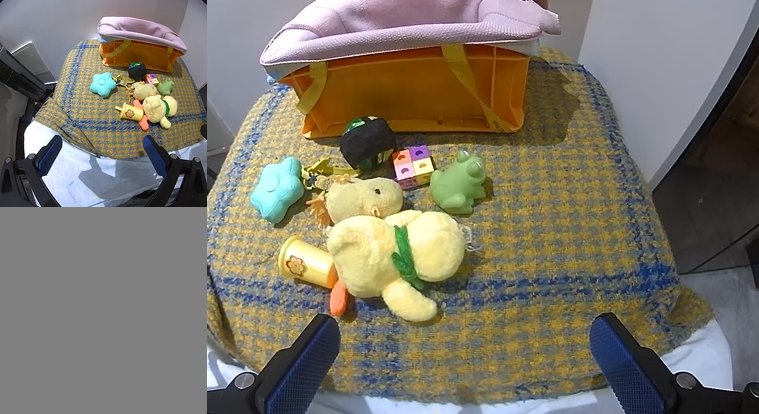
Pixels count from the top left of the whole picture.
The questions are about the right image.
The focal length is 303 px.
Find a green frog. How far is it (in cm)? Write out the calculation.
Pixel: (459, 184)
Edge pixels: (437, 204), (484, 166)
Apparent size = sqrt((484 - 437)^2 + (204 - 166)^2) = 60 px
Physical size: about 6.0 cm
Distance from the camera = focal length * physical size / apparent size = 303 * 6.0 / 60 = 30.3 cm
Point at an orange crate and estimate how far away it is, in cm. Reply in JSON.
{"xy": [411, 96], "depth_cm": 31.7}
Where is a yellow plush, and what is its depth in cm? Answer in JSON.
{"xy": [402, 255], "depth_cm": 23.6}
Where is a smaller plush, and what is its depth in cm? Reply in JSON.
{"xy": [365, 199], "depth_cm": 26.3}
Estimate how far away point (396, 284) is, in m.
0.24
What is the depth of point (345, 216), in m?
0.27
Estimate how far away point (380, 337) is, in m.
0.24
